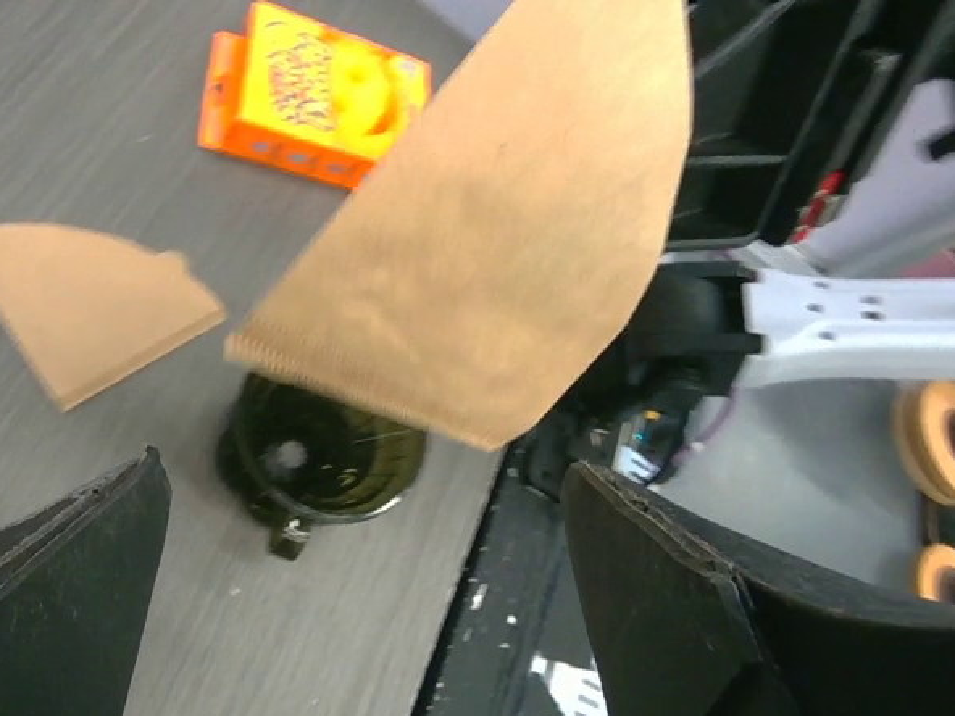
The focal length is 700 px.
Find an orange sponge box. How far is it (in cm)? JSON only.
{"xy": [315, 95], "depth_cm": 47.6}
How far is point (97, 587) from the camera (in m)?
0.11
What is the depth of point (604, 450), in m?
0.53
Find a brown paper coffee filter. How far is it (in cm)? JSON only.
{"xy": [100, 302], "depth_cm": 41.6}
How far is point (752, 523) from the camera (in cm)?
58.1
